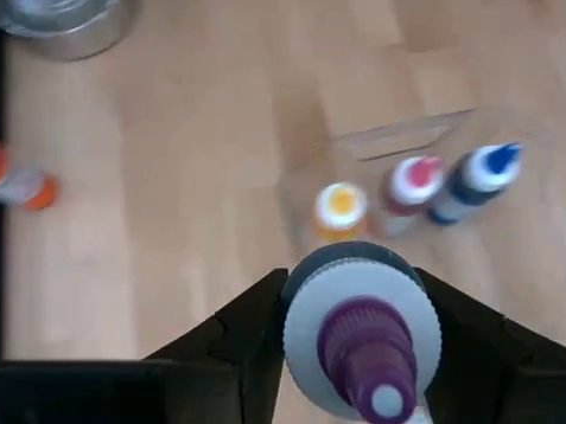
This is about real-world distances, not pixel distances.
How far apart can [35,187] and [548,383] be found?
0.37 metres

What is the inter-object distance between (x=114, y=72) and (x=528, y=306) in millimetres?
430

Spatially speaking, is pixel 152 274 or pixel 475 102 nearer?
pixel 152 274

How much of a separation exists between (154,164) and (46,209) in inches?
3.87

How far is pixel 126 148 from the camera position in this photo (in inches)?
14.17

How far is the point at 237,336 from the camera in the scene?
65 millimetres

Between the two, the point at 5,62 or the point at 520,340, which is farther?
the point at 5,62

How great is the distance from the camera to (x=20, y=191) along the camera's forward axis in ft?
1.04

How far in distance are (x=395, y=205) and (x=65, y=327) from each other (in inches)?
10.76

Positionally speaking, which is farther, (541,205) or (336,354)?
(541,205)

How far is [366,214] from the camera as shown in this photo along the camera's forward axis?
330mm

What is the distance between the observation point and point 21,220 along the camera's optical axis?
34.5cm

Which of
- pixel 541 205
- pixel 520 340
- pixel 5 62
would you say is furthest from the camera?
pixel 5 62

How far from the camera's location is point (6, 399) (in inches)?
1.47

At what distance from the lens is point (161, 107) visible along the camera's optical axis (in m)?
0.37

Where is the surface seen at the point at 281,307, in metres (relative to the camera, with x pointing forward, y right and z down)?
(0.084, 0.000, 0.021)

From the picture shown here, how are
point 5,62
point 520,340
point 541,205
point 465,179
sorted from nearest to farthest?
point 520,340, point 465,179, point 541,205, point 5,62

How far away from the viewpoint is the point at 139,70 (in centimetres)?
38.3

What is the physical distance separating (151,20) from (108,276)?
0.26 metres

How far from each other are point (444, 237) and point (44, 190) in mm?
341

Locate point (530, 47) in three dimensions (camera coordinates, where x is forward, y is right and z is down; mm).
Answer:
(369, 251, -167)

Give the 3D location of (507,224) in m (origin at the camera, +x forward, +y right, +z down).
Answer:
(0.320, 0.196, 0.011)

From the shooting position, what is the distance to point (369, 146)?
34.9 cm
